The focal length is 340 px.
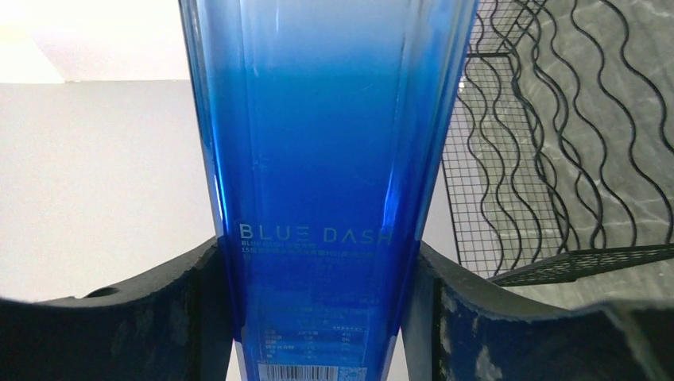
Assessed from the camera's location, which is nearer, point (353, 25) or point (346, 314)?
point (353, 25)

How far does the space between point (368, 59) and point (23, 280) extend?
29.02 inches

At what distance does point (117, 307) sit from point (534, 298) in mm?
586

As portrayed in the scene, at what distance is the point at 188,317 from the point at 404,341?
0.246ft

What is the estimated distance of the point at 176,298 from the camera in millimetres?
77

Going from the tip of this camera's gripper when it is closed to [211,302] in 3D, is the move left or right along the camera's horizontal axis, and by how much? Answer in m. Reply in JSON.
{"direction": "left", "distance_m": 0.029}

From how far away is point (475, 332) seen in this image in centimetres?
6.2

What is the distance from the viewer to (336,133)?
87mm

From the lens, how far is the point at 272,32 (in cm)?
7.7

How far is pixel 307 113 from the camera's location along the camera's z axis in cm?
8.5

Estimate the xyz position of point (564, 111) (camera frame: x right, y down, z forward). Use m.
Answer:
(0.297, -0.106, 0.442)

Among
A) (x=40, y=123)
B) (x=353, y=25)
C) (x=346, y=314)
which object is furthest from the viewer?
(x=40, y=123)

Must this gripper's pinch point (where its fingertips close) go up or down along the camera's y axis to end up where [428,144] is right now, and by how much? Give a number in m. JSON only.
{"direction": "up", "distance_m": 0.030}

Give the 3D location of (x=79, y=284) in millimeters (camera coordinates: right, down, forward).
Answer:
(-431, 154, 568)

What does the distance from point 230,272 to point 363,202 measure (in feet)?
0.16

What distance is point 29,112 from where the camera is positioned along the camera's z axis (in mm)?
649

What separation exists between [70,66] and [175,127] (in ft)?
0.72

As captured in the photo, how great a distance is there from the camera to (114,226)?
604 mm

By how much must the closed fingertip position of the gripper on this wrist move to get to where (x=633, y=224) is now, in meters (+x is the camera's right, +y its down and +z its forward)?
(0.312, 0.015, 0.200)

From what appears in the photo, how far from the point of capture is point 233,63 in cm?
8.0

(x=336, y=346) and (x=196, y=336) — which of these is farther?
(x=336, y=346)

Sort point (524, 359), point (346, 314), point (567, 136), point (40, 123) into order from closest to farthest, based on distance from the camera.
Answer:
point (524, 359), point (346, 314), point (567, 136), point (40, 123)

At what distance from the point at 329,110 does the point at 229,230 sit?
45 mm

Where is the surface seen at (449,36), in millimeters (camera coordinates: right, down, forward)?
(26, -35, 77)

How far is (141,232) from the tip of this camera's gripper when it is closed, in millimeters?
580

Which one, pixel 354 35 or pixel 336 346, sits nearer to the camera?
pixel 354 35

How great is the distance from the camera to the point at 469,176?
0.63 metres
